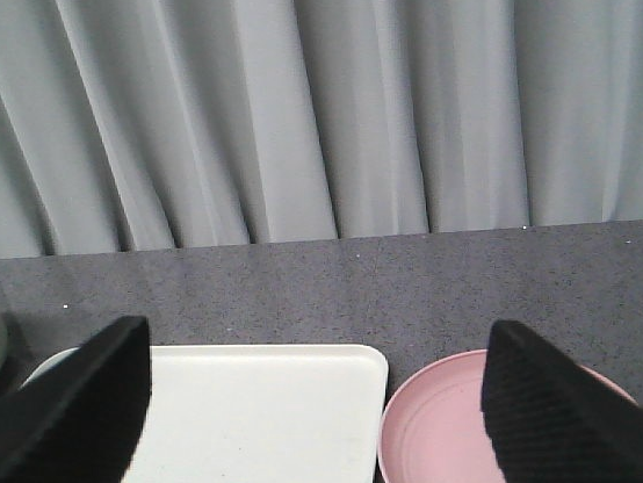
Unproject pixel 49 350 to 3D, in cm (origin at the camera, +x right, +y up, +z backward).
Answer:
(-31.8, -12.7, -68.4)

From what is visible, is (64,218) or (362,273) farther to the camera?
(64,218)

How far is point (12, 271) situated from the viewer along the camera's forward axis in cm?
89.8

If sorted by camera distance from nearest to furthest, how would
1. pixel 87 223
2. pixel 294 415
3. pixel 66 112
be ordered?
1. pixel 294 415
2. pixel 66 112
3. pixel 87 223

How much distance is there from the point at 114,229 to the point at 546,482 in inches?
34.42

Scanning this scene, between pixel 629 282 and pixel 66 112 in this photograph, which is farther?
pixel 66 112

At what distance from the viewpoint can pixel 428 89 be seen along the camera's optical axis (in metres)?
0.709

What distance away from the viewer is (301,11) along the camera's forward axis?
684mm

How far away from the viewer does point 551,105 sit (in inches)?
27.41

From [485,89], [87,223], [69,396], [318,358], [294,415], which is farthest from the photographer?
[87,223]

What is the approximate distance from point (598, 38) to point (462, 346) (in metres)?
0.383

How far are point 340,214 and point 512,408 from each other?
70.5 cm

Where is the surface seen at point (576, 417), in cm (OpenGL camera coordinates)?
(3.7, -2.5, -8.5)

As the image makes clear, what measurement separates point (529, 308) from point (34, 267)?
719 mm

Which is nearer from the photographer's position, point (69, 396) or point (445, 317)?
point (69, 396)

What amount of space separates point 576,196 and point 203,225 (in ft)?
1.694

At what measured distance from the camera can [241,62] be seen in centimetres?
72.4

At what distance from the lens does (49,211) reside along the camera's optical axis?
0.877m

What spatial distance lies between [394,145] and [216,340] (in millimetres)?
323

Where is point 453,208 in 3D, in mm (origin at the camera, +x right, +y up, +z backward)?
(179, 45, -779)

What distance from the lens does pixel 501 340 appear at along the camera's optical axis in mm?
112

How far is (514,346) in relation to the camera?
10.5 centimetres

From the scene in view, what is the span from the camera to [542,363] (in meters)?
0.098
